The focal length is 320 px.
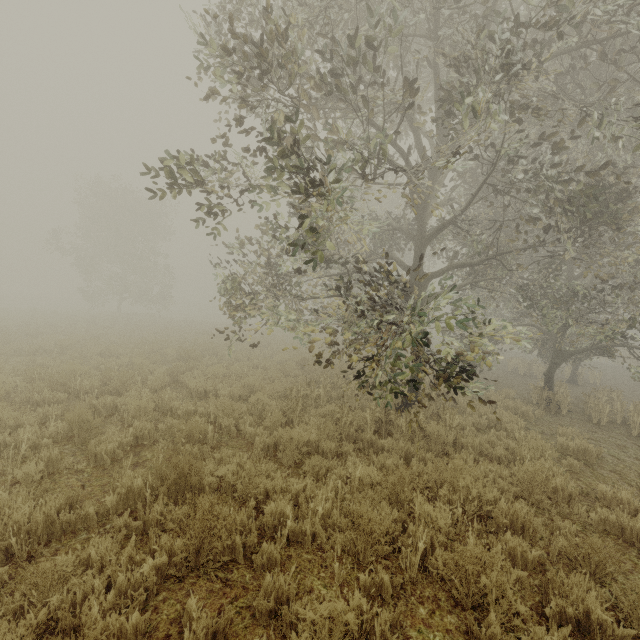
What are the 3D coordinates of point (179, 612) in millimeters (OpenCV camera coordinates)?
(-1321, 2751, 3010)

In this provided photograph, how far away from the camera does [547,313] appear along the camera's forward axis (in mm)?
9711

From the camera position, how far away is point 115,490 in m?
4.42

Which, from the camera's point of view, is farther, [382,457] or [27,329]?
[27,329]

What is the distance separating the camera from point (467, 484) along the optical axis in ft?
15.8

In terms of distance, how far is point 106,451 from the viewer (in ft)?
18.0

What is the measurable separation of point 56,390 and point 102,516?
610 cm

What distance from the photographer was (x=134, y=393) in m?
8.30

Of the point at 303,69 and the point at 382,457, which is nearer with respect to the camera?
the point at 303,69

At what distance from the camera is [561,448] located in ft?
25.3

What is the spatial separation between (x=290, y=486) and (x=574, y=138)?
7.71m

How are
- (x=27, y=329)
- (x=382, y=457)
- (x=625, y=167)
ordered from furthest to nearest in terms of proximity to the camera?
(x=27, y=329)
(x=625, y=167)
(x=382, y=457)

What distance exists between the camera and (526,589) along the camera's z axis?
3492mm

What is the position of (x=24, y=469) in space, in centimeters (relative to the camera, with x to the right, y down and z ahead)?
(-416, 211, 451)

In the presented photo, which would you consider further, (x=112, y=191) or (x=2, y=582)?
(x=112, y=191)

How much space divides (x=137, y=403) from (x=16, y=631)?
5104 mm

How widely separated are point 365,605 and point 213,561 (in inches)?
67.9

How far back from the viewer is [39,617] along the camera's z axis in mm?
2400

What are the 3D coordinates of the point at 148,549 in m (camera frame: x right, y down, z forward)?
(-1.85, 2.47, 3.45)

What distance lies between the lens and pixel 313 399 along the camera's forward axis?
898 centimetres

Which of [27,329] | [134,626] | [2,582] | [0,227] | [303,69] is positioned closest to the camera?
[134,626]
